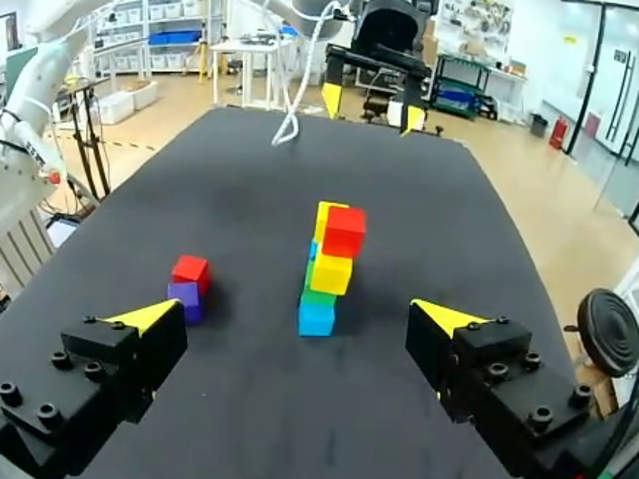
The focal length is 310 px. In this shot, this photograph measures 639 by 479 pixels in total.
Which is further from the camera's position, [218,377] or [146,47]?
[146,47]

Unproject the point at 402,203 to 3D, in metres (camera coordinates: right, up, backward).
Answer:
(0.135, 0.056, -0.488)

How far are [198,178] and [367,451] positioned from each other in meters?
0.45

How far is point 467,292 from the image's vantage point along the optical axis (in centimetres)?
35.4

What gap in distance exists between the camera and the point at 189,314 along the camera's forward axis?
273mm

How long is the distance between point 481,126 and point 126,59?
212.02 inches

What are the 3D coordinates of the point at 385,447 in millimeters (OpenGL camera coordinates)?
(56, -179, -214)

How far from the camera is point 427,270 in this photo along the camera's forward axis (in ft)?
1.24

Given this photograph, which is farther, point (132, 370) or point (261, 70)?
point (261, 70)

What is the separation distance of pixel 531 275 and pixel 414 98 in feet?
1.02

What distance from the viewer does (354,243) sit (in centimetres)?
24.3

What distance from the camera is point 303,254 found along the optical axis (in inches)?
14.90

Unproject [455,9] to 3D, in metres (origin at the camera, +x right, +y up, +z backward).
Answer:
(1.978, 3.121, -3.118)

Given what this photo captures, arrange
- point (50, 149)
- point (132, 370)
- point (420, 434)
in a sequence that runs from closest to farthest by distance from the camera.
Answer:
point (132, 370), point (420, 434), point (50, 149)

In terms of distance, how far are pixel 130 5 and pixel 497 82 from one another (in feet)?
19.23

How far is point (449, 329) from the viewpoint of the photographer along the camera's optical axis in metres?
0.08

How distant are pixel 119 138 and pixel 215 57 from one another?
1.10 metres

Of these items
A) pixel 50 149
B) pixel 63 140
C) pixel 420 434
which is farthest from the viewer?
pixel 63 140

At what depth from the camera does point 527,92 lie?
368.9cm

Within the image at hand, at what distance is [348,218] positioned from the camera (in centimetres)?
24.7

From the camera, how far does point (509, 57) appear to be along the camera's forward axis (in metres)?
3.42

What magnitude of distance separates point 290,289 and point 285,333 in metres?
0.06

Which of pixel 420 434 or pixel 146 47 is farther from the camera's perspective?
pixel 146 47
